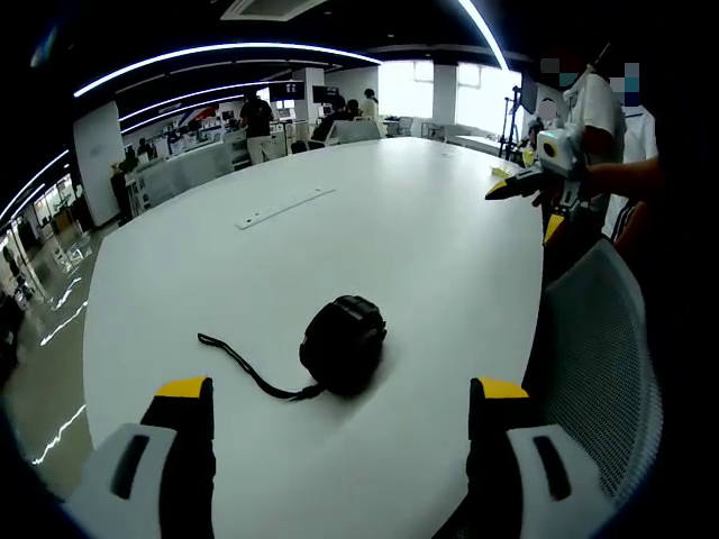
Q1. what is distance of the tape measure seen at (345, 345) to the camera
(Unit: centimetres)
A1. roughly 18.5 cm

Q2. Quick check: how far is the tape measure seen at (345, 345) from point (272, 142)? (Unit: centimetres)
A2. roughly 317.5 cm

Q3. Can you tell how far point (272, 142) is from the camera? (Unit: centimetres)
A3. roughly 261.9 cm

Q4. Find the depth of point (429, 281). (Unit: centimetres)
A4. roughly 35.2 cm

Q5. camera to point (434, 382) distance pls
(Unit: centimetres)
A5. roughly 22.6 cm

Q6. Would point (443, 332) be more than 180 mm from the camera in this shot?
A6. yes

